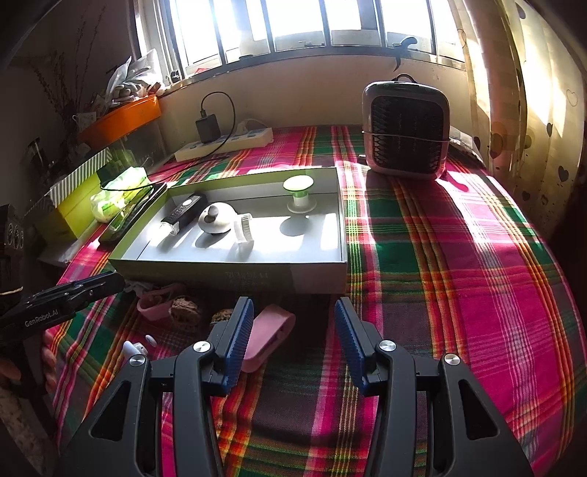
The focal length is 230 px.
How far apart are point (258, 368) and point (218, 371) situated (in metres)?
0.072

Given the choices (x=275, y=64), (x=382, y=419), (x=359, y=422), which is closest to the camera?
(x=382, y=419)

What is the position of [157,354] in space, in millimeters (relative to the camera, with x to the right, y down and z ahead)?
(-110, 89, 145)

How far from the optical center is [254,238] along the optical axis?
0.228m

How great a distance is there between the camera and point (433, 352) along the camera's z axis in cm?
11.8

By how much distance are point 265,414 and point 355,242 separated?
162 millimetres

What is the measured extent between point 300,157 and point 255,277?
0.920 feet

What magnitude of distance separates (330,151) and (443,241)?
0.876 feet

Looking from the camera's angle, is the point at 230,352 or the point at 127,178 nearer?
the point at 230,352

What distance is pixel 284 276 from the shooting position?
0.156 meters

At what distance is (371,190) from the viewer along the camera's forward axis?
0.871 feet

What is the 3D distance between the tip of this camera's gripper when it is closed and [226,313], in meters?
0.050

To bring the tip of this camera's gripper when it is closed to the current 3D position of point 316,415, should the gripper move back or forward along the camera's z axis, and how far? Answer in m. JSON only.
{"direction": "back", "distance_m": 0.024}

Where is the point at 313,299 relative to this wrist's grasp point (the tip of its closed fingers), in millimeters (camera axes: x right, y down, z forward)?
(16, 4, 38)

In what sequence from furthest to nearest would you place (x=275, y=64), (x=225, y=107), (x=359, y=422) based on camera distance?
(x=225, y=107)
(x=275, y=64)
(x=359, y=422)

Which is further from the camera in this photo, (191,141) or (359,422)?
(191,141)

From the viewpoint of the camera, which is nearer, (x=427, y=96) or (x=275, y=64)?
(x=427, y=96)

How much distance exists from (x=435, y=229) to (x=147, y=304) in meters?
0.290

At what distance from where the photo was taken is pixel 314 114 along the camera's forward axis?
20.07 inches

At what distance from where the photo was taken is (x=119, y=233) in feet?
0.916

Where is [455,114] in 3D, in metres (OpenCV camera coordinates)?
(0.430, -0.346, 0.400)

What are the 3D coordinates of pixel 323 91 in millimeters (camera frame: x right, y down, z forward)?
(80, -385, 462)

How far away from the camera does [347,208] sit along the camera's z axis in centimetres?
24.5

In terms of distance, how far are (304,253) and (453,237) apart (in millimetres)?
156

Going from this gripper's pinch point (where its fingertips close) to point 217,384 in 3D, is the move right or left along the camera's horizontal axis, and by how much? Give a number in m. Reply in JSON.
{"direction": "left", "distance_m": 0.027}

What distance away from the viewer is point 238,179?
27.0cm

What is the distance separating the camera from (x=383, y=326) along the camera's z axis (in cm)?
14.2
